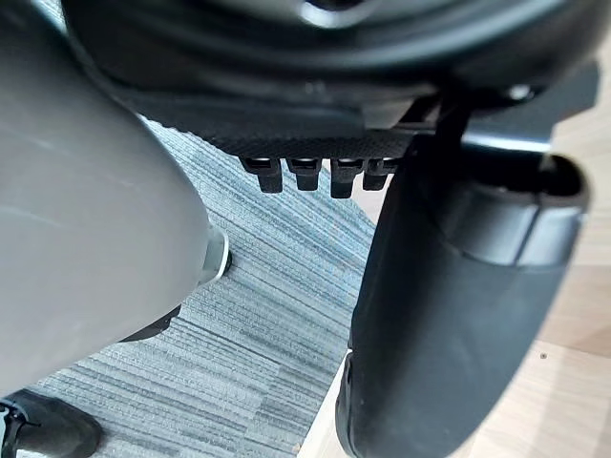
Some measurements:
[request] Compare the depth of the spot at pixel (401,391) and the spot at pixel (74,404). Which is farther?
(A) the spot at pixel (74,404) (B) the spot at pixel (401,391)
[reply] A
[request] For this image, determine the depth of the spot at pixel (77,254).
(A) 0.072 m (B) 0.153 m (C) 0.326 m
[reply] A
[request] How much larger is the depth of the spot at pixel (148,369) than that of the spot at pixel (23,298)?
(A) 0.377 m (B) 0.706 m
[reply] A
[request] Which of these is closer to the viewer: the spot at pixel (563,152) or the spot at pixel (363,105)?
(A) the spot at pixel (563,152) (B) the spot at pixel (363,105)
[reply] B
